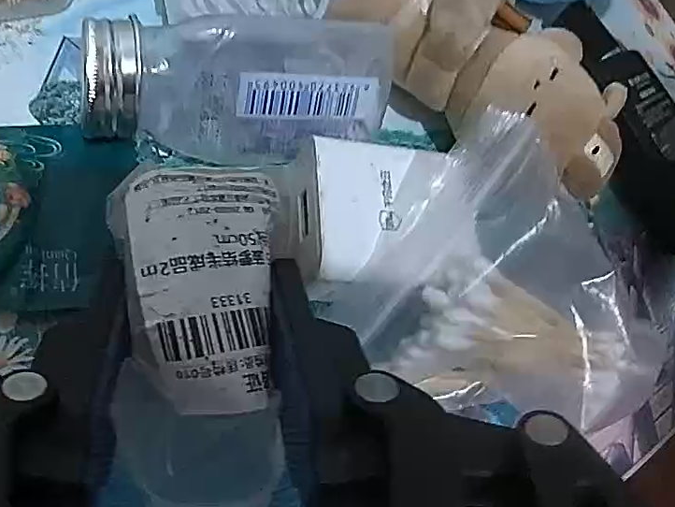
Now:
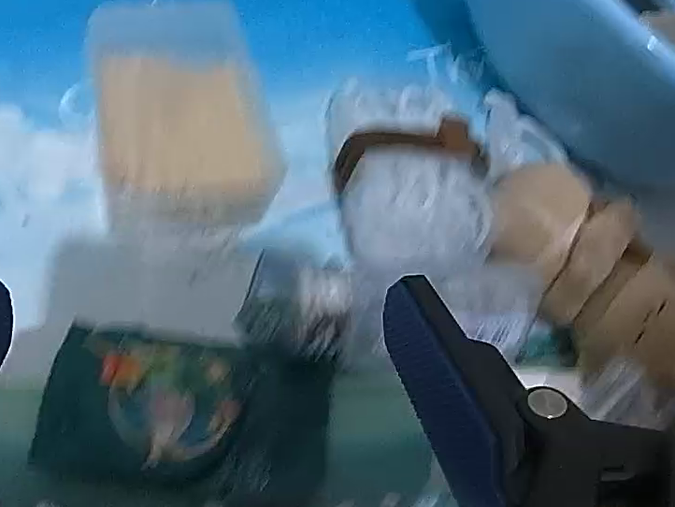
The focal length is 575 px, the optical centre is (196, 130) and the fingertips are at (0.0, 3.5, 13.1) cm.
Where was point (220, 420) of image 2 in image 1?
[6, 210]
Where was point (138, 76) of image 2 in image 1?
out of view
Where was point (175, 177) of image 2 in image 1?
out of view
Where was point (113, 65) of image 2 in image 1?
out of view
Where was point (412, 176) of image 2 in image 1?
out of view
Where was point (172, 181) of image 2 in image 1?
out of view
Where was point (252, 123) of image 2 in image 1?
out of view
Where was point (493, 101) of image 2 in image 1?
out of view
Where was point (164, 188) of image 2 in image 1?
out of view
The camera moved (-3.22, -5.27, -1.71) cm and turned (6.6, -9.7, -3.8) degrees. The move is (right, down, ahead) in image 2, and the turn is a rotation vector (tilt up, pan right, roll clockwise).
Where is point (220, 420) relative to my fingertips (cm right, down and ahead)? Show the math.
Match in image 1: (6, 210)
Lens distortion: too large to triangulate
Depth by eye ≈ 15.1 cm
Right of the camera ≈ 0.7 cm
Down from the camera ≈ 8.4 cm
From the fingertips = (right, down, depth) − fingertips = (0.7, 8.4, 15.1) − (0.0, 3.5, 13.1) = (0.7, 4.9, 2.0) cm
Between the fingers? no
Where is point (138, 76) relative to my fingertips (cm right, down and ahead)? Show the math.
Match in image 1: out of view, so can't triangulate
Depth by eye ≈ 22.3 cm
Right of the camera = (x − centre x) × depth / focal length = (138 − 196) × 22.3 / 575 = -2.2 cm
Down from the camera = (y − centre y) × depth / focal length = (76 − 130) × 22.3 / 575 = -2.1 cm
From the fingertips = (right, down, depth) − fingertips = (-2.2, -2.1, 22.3) − (0.0, 3.5, 13.1) = (-2.2, -5.6, 9.2) cm
Between the fingers? no
